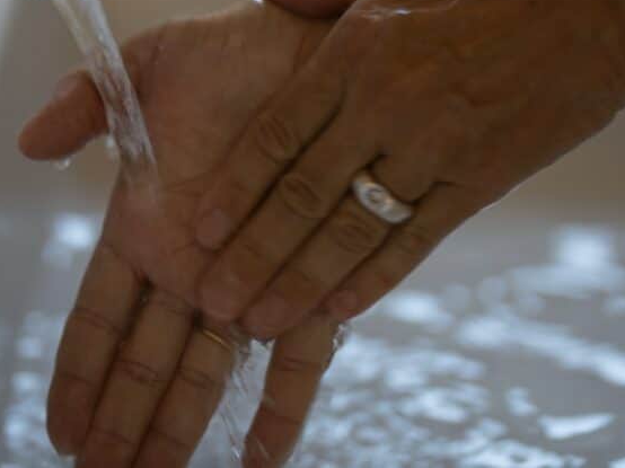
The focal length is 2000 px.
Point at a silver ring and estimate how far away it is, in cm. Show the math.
Location: (379, 199)
Endpoints: (353, 178), (407, 220)
Size in the image = √((407 - 353)² + (220 - 178)²) = 68 px
Physical size ≈ 2.2 cm
Depth = focal length · physical size / size in the image = 2000 · 2.2 / 68 = 64.7 cm
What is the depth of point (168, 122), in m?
0.699
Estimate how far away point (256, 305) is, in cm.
65.7
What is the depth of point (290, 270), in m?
0.652
